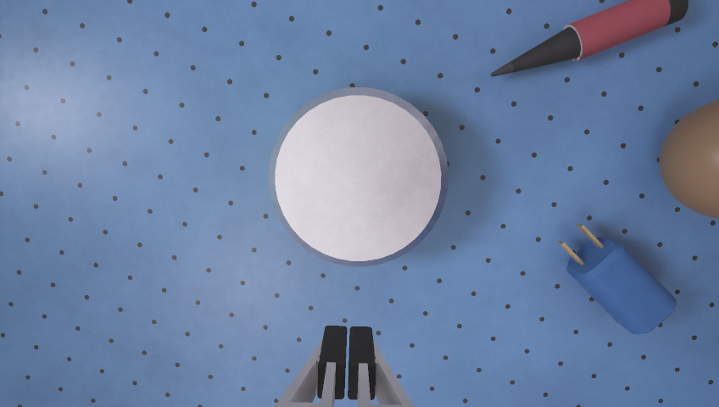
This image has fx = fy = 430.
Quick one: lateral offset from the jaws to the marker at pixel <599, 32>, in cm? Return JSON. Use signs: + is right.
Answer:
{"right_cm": 11.7}
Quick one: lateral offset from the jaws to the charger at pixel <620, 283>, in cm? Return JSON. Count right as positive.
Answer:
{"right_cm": 13.1}
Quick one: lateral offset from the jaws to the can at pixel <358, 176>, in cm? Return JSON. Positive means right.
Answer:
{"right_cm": 0.4}
